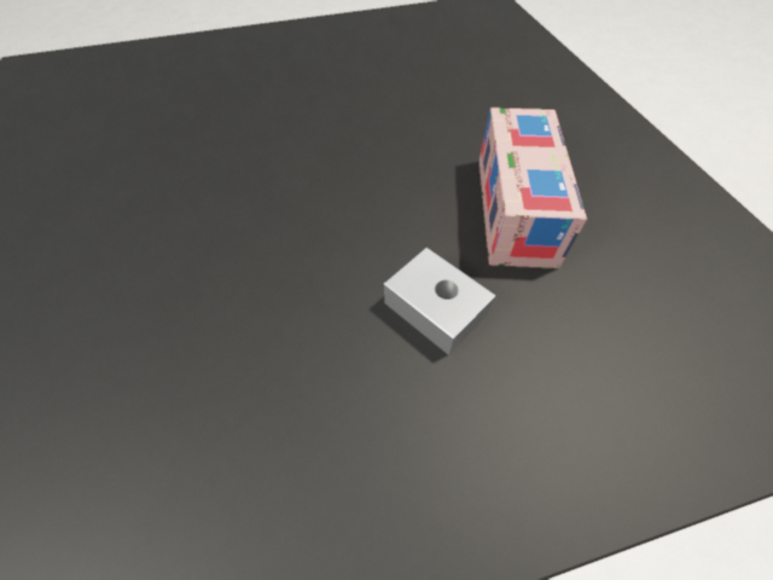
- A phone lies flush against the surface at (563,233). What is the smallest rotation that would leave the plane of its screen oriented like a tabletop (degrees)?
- 90°
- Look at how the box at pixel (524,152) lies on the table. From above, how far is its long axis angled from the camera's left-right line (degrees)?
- 86°
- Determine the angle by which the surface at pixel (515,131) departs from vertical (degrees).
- 90°
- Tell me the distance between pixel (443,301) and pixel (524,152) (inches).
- 6 in
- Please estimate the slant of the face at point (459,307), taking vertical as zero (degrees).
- 90°
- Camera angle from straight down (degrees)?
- 34°
